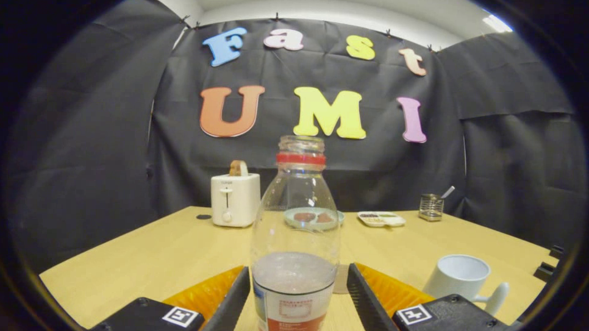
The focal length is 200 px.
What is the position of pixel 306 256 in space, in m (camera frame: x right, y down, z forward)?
(0.007, 0.059, 0.103)

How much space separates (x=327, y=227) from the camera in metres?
0.110

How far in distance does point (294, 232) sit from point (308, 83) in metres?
0.955

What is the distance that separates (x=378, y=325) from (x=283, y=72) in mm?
1060

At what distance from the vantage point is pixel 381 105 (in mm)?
919

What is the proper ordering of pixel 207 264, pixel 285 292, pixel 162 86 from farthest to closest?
pixel 162 86
pixel 207 264
pixel 285 292

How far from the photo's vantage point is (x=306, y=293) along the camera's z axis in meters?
0.096

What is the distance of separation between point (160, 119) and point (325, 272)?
40.46 inches

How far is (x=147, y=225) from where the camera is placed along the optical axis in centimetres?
45.4

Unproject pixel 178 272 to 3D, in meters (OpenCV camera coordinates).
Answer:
(-0.197, 0.194, 0.244)

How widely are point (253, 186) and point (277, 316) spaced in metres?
0.511

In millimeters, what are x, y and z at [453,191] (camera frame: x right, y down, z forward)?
(924, 133, 884)

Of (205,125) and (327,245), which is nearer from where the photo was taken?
(327,245)

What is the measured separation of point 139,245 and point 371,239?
21.86 inches

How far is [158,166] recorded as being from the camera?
795mm

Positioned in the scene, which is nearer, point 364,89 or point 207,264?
point 207,264

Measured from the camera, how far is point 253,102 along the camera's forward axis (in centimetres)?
87.2

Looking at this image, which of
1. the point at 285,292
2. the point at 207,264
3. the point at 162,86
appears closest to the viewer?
the point at 285,292

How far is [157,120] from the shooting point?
79.4 cm

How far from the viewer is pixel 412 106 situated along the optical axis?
0.931 m

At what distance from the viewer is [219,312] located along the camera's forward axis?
0.229 feet

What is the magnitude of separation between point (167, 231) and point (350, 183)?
72.6cm

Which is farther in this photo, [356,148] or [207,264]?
[356,148]
